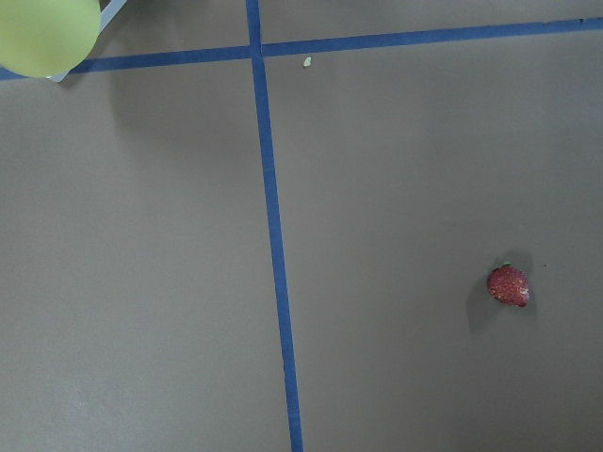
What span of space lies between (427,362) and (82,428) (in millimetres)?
293

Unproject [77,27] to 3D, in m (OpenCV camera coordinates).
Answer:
(-0.129, -0.115, 0.250)

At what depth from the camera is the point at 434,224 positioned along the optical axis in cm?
36.2

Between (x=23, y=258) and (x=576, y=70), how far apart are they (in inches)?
18.60

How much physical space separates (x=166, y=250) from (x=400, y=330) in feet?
0.670

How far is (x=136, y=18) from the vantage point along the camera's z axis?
0.338 metres

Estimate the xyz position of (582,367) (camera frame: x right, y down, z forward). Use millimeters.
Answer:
(243, 121, 378)

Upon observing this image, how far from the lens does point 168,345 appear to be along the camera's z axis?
1.179ft

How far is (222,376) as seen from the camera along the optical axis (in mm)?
364

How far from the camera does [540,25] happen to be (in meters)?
0.353

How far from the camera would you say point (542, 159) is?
1.186ft

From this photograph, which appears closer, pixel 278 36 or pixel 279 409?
pixel 278 36

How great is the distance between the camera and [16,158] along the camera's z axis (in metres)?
0.342

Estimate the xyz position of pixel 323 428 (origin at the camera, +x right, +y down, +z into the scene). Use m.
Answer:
(0.018, 0.170, 0.372)

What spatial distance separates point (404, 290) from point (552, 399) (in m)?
0.165

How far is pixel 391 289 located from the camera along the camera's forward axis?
365 millimetres

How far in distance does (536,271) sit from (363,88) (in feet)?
0.691

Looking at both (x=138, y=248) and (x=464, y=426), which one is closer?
(x=138, y=248)

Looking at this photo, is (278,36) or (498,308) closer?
(278,36)

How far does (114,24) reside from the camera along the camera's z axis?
1.106 ft

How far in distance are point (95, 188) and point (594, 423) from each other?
1.535ft
